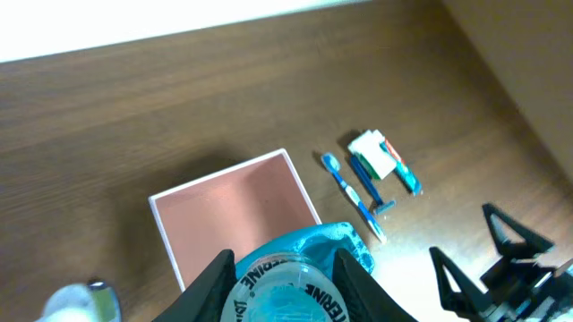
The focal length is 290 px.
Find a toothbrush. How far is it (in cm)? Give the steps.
Position in the image: (331, 164)
Edge pixels: (324, 154), (387, 238)
Size in the image = √((387 - 324)² + (238 - 154)²) = 105 px
Real size ≈ 19.2 cm
Depth = focal length × real size / size in the image = 290 × 19.2 / 105 = 53.0 cm
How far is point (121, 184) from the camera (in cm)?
43.1
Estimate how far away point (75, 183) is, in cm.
41.4
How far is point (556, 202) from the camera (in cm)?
68.3
